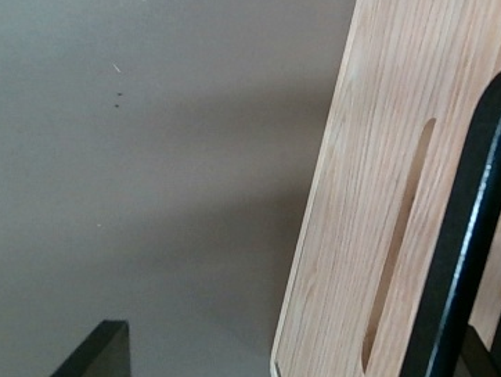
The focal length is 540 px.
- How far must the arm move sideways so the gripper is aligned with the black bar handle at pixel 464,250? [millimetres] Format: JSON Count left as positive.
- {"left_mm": -42}
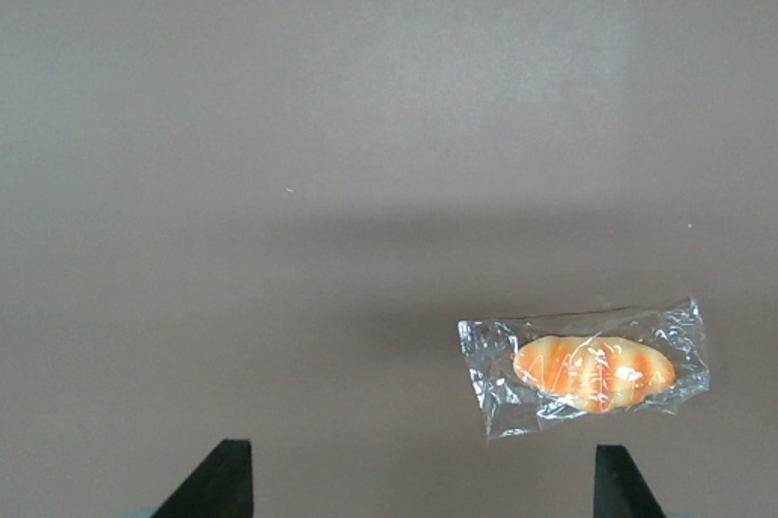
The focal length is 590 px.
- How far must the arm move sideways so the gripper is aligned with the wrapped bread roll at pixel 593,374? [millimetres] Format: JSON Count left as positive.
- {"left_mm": -121}
